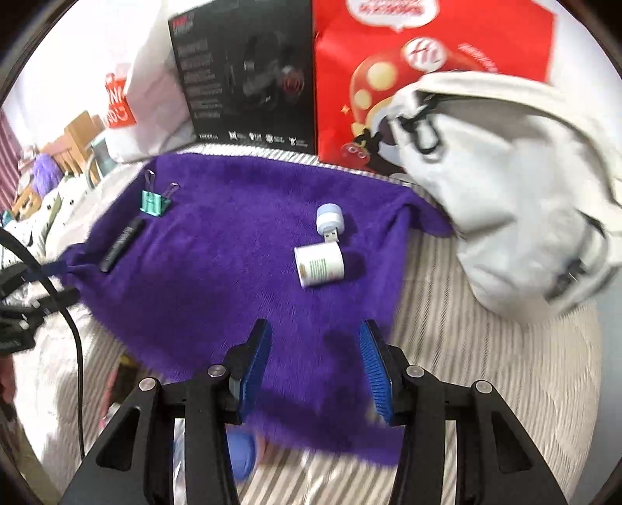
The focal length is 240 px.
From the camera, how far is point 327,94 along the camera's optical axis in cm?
20.1

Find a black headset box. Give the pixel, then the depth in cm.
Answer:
(248, 78), 21.5 cm

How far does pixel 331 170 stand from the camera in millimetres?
210

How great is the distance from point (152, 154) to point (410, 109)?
0.400m

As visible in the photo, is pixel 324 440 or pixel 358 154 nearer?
pixel 324 440

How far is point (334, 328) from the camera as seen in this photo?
16.6cm

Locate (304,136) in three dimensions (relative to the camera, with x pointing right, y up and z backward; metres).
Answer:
(-0.014, 0.160, -0.269)

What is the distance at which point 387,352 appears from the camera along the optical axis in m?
0.089

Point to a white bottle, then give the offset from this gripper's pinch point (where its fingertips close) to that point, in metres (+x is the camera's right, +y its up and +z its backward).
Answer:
(320,265), offset (0.002, 0.036, -0.035)

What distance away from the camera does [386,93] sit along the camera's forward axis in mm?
170

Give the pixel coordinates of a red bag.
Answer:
[395, 45]

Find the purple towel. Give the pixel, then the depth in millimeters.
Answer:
(233, 272), 193 millimeters

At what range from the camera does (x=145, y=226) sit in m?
0.227

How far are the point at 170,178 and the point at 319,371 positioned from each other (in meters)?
0.289

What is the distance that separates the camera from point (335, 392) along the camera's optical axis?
0.141m

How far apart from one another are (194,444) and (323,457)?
11.8cm

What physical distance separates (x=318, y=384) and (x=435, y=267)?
0.464 feet

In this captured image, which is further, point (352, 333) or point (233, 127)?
point (233, 127)

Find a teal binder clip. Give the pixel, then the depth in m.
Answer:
(155, 202), 0.228 m

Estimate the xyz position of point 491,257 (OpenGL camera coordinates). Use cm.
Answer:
(13.0, 0.5, -14.3)

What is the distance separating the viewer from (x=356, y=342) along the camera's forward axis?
6.27 inches

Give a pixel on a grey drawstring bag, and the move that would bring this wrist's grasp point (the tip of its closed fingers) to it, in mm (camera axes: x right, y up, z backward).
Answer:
(517,202), offset (125, 75, 23)

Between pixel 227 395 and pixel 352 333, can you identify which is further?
pixel 352 333
